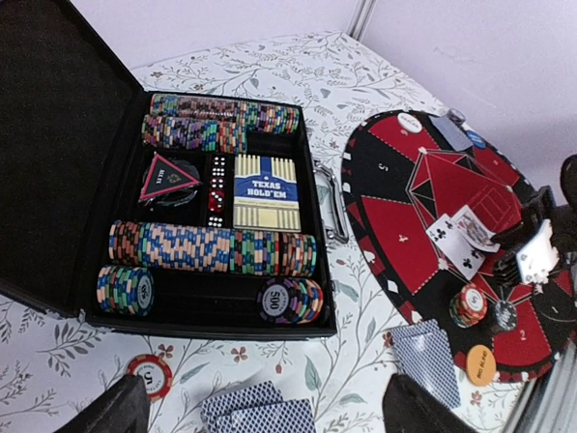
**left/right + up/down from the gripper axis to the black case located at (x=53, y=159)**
left 18.2 centimeters, up 3.7 centimeters

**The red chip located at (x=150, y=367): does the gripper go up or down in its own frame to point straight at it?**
down

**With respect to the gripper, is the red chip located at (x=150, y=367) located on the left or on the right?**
left

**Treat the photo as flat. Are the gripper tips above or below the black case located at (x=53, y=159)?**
below

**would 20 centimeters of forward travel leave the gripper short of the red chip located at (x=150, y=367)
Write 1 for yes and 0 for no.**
0

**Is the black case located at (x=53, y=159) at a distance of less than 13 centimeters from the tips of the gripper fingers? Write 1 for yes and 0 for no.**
0

